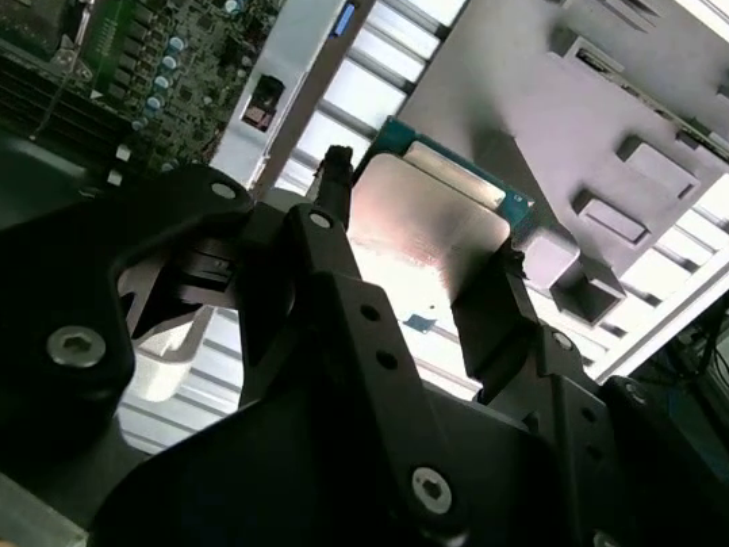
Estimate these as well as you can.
Of the two, the spot at pixel (161, 226) and the cpu at (437, 220), the one nearest the camera is the spot at pixel (161, 226).
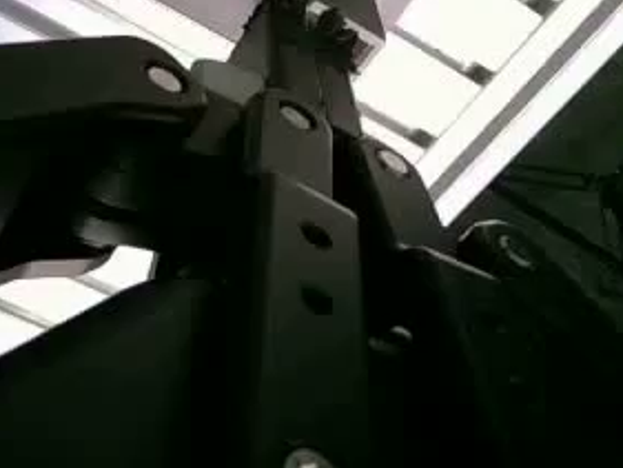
Of the two, the spot at pixel (83, 29) and the spot at pixel (329, 154), the one nearest the camera is the spot at pixel (329, 154).
